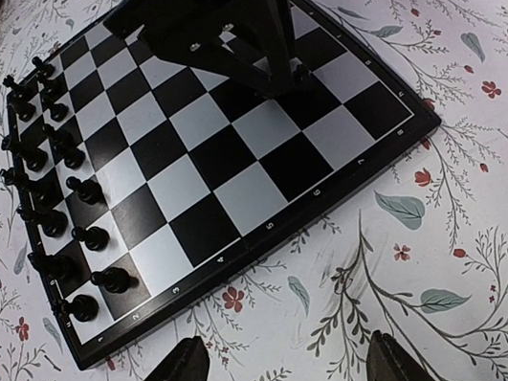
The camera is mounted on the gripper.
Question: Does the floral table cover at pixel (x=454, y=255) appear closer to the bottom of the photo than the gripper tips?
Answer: No.

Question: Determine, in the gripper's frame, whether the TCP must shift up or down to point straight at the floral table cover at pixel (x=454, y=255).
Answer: Down.

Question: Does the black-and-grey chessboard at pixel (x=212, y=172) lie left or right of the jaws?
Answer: Left.

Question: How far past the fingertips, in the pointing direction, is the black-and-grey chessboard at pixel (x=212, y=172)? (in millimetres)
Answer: 113 millimetres.

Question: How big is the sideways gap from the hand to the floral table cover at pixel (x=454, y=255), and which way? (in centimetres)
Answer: Right 10.4 centimetres.

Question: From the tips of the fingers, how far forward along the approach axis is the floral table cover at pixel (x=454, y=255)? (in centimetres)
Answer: 7.8 centimetres.

